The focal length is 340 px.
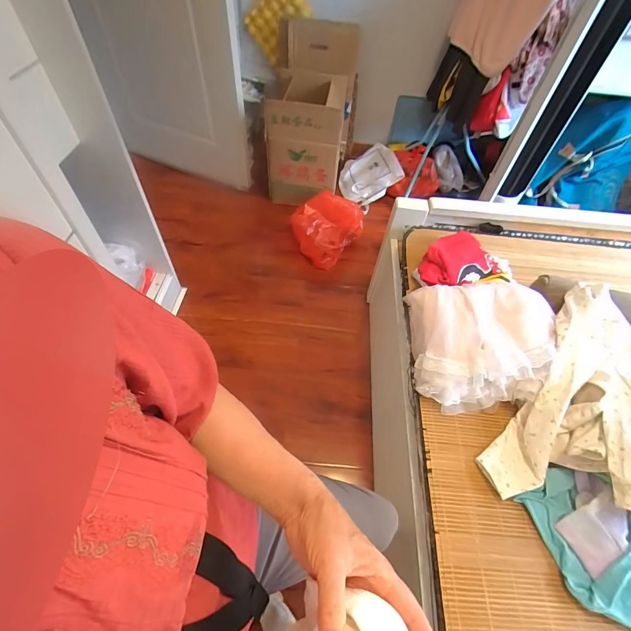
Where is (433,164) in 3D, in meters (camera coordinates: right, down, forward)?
(0.600, -0.773, 1.722)

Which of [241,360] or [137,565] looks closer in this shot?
[137,565]

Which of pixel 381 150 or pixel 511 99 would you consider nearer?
pixel 511 99

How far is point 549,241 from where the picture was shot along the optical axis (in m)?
1.043

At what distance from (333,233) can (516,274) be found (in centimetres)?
72.8

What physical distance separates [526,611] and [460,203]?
936 millimetres

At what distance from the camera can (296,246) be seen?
151.8 cm

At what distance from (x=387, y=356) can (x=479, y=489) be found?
82.0 centimetres

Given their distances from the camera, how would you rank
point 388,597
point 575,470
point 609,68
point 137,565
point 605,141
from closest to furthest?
1. point 137,565
2. point 388,597
3. point 575,470
4. point 609,68
5. point 605,141

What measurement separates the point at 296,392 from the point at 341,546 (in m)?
0.882

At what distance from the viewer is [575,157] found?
4.670 feet

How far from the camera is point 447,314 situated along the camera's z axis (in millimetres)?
714

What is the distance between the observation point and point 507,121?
1.473 m

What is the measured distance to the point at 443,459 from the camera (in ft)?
2.148

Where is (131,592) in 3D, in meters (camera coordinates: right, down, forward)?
(-0.120, 0.181, 0.220)

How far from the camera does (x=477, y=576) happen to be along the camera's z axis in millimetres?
549

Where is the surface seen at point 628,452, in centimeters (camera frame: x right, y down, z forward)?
(50.6, 22.3, 54.7)

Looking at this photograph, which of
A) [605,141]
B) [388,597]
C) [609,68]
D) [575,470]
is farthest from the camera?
[605,141]

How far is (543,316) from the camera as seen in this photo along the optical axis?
2.291ft

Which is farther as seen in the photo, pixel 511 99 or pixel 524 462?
pixel 511 99

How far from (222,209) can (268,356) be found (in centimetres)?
87.4

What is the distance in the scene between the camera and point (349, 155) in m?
1.875

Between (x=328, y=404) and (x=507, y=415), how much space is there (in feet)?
1.814
